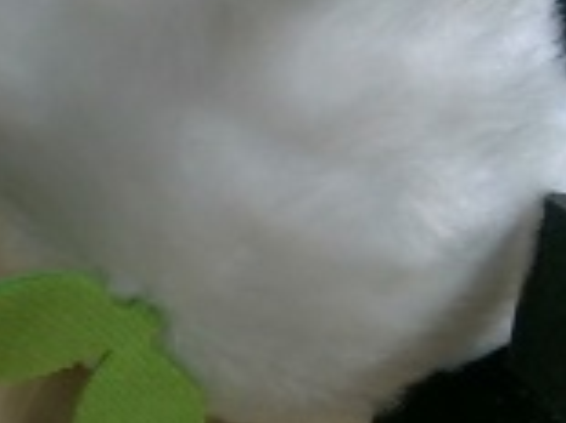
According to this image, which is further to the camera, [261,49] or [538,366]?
[538,366]

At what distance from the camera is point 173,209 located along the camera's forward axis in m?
0.07

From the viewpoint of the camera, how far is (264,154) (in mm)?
73

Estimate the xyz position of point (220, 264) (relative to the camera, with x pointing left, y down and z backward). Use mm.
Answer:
(6, 5, -77)

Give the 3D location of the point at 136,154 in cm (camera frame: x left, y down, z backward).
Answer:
(1.4, -0.5, -7.3)

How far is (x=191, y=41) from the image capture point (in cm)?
7.0

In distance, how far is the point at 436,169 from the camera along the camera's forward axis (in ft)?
0.26

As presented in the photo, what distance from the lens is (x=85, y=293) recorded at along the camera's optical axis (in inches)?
3.06

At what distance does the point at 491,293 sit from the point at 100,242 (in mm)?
41

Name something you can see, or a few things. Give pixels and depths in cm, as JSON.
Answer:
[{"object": "green felt leaf", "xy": [144, 417], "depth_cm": 8.6}]

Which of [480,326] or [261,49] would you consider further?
[480,326]

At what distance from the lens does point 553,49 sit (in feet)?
0.31

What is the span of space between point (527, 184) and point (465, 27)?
1.7cm

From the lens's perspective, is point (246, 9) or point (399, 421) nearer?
point (246, 9)

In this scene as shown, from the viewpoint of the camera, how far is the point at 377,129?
0.07 m

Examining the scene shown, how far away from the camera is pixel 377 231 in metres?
0.08

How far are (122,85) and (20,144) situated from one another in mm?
13
